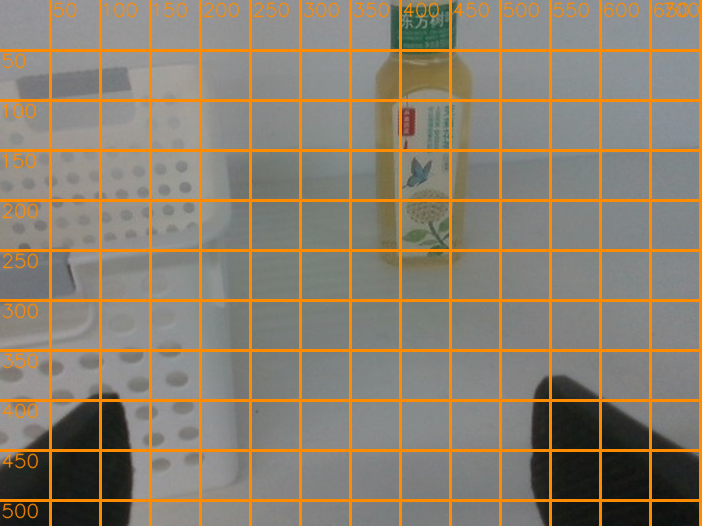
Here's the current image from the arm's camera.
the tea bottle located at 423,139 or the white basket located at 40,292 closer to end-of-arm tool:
The white basket
